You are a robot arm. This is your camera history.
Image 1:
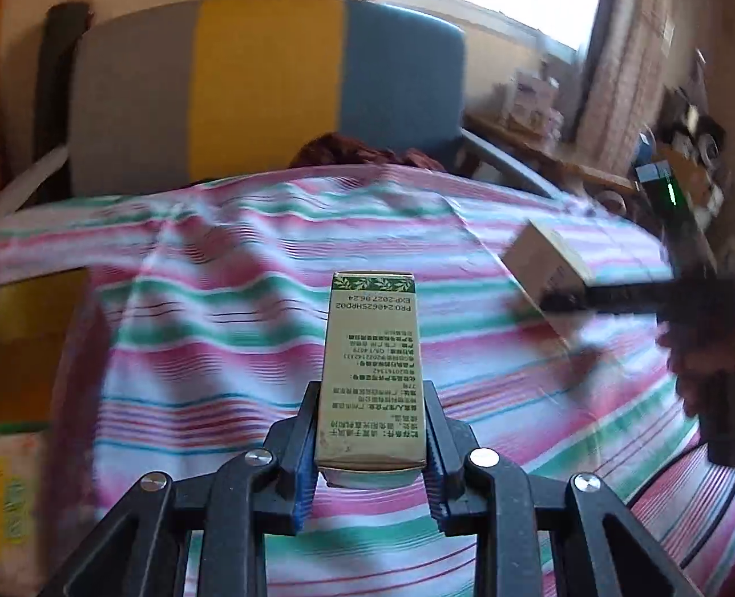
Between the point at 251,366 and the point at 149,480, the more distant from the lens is the point at 251,366.
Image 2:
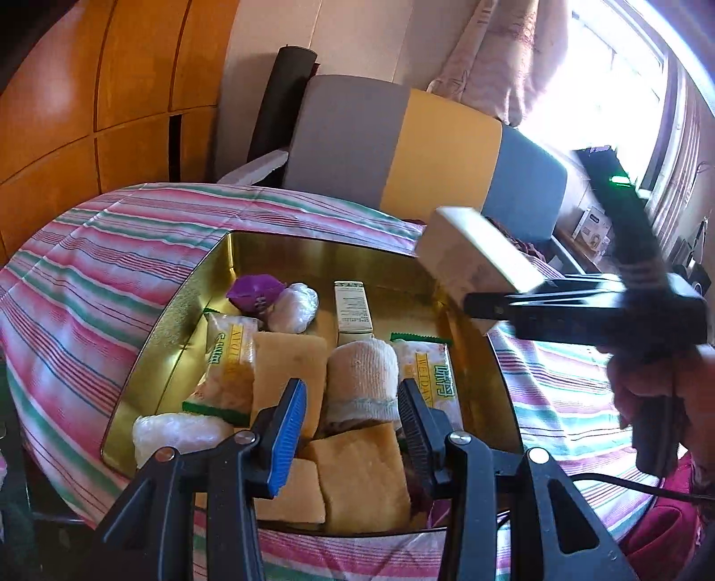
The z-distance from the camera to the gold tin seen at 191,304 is 226 millimetres.
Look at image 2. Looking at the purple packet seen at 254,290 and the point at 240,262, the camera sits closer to the purple packet seen at 254,290.
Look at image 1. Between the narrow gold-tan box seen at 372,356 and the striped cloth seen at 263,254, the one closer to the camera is the narrow gold-tan box.
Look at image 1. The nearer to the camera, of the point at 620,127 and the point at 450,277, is the point at 450,277.
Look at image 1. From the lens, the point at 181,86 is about 655 millimetres away.
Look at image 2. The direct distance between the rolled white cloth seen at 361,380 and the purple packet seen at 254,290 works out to 131 millimetres.
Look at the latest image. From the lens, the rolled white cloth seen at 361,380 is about 182 millimetres away.
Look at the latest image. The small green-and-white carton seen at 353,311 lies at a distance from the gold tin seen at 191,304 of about 154 millimetres.
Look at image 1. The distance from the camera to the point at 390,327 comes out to 110 millimetres.
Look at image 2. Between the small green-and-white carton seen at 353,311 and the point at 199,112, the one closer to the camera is the small green-and-white carton seen at 353,311.
